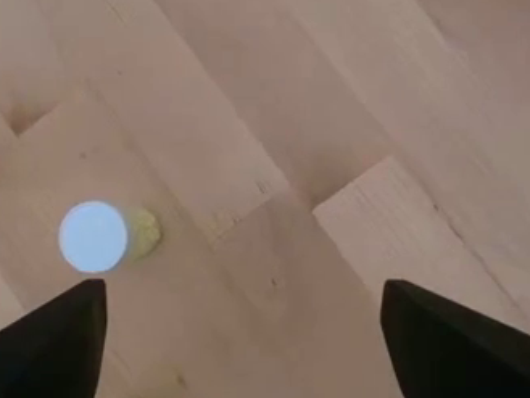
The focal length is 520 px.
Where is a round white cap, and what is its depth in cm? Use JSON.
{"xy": [95, 231], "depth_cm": 19.0}
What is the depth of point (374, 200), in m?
0.233
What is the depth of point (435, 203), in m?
0.229
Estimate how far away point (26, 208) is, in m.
0.259
